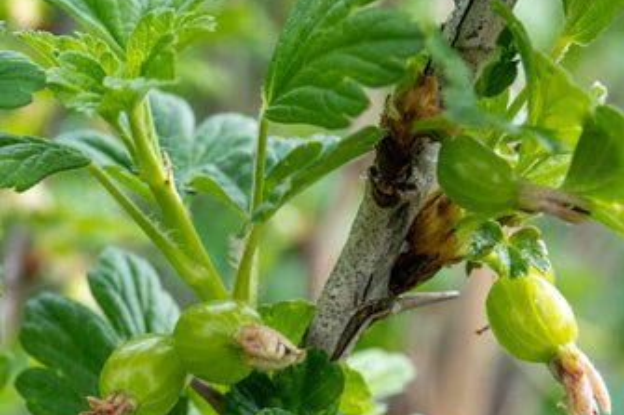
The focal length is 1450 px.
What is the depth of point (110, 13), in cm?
16.1
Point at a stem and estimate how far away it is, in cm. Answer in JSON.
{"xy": [174, 209], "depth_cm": 15.9}
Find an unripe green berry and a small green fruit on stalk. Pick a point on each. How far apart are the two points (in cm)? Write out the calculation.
Unripe green berry: pixel (230, 341), depth: about 15.0 cm
Small green fruit on stalk: pixel (546, 339), depth: about 15.4 cm
Gap in the image plane: about 3.3 cm
Depth gap = 15.4 - 15.0 = 0.4 cm
Straight-line distance = sqrt(gap in the image plane^2 + depth gap^2) = sqrt(3.3^2 + 0.4^2) = 3.3 cm
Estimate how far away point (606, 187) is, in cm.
14.0
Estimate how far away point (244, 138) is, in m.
0.183
